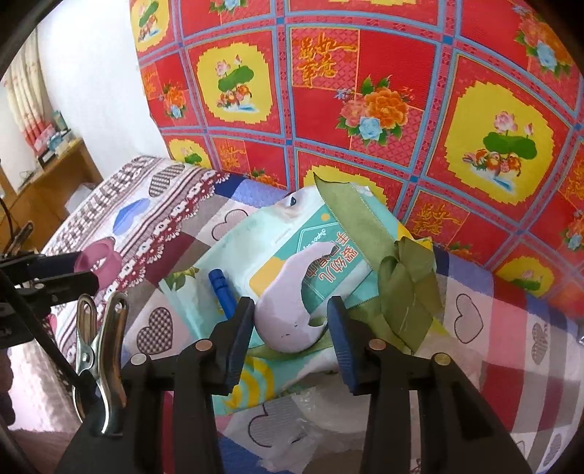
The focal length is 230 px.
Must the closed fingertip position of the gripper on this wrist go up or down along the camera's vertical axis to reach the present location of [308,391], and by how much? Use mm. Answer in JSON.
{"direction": "down", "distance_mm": 67}

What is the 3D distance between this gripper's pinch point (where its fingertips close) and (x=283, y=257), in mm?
33

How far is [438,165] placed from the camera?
17.4 centimetres

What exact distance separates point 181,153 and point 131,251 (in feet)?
0.709

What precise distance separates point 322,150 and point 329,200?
0.114 metres

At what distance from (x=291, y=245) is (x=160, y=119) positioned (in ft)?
1.206

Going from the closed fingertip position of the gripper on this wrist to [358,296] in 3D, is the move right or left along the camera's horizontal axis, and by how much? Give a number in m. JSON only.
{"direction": "right", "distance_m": 0.037}

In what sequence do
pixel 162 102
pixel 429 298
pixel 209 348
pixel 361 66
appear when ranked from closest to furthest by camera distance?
1. pixel 209 348
2. pixel 429 298
3. pixel 361 66
4. pixel 162 102

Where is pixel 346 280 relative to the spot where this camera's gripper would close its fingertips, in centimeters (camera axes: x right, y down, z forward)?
(3.1, -1.5, 0.0)

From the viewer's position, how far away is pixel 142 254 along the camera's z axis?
25.3 centimetres

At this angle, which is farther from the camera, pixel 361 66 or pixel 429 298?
pixel 361 66

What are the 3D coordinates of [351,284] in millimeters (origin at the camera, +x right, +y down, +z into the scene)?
(34, 23, 128)

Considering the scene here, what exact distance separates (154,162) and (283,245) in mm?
417

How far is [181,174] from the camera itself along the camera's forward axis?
0.348m

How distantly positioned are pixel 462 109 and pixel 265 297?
8.30 inches

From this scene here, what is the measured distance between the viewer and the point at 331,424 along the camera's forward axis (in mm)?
117

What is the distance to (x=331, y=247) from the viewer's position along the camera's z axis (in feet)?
0.443

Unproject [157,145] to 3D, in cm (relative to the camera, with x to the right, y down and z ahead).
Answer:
(-29.5, -21.6, 39.2)

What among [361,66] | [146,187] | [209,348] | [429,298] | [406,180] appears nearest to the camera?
[209,348]

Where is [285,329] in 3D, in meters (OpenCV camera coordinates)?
(-0.004, 0.045, 0.112)

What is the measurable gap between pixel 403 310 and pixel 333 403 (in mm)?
81

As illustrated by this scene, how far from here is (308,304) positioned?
127mm

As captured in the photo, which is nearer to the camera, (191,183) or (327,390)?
(327,390)

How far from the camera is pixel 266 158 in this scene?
28.8cm

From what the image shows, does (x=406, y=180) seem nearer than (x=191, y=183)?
Yes

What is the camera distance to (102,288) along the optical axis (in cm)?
22.1

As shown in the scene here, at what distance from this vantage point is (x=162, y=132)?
339mm
